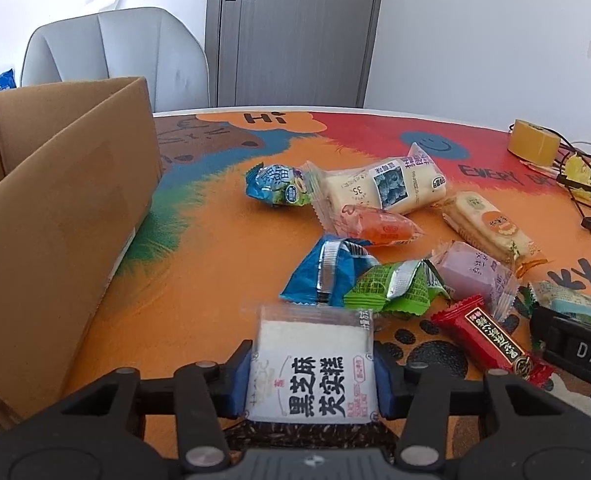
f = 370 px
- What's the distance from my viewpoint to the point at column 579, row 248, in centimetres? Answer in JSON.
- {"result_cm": 27.7}
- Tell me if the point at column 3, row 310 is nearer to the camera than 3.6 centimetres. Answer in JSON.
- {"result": false}
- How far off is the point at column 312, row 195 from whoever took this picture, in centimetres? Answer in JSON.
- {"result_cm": 24.8}
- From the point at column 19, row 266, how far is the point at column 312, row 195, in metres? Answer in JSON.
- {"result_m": 0.186}
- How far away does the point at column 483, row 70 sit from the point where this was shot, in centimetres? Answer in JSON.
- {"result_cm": 99.2}
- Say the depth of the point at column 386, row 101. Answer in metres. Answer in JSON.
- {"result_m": 1.675}
